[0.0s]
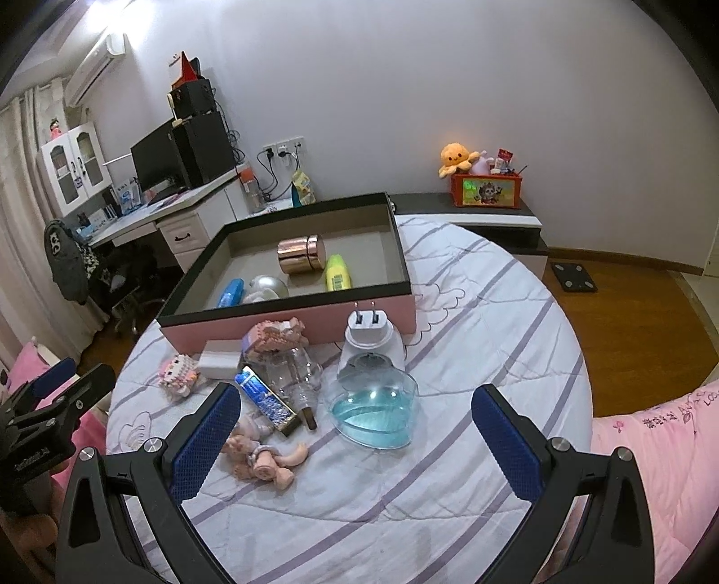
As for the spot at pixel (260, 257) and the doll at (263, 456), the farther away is the spot at pixel (260, 257).
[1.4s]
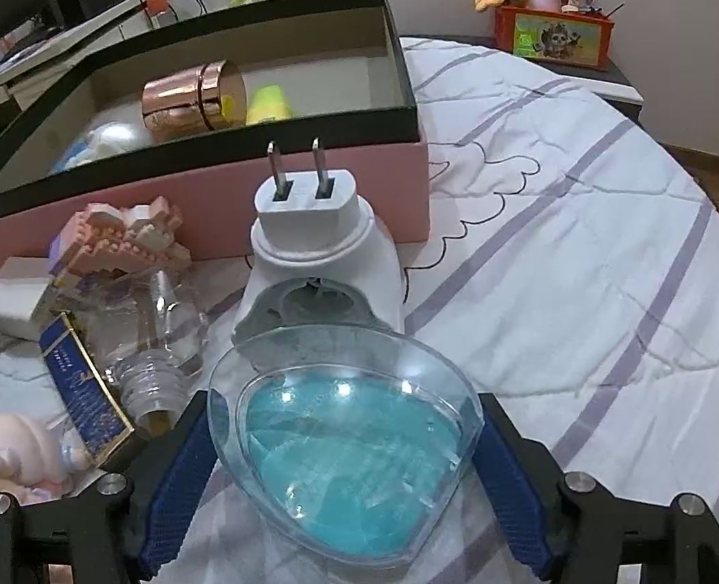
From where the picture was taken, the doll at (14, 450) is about 9 cm away.
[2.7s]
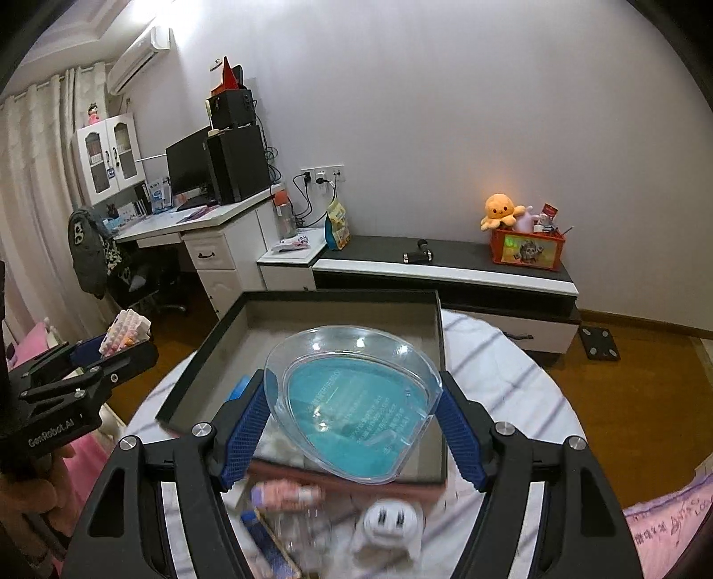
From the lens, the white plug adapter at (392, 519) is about 14 cm away.
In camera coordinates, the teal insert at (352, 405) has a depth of 11 cm.
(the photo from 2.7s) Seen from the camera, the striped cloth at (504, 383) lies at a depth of 26 cm.
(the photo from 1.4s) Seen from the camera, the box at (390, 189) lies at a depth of 15 cm.
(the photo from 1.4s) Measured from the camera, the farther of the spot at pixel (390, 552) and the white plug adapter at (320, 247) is the white plug adapter at (320, 247).
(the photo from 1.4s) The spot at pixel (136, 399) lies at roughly 12 cm from the camera.
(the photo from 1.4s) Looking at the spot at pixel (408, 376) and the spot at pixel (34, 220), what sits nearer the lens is the spot at pixel (408, 376).
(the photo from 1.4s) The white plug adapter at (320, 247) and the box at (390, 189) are 5 cm apart.
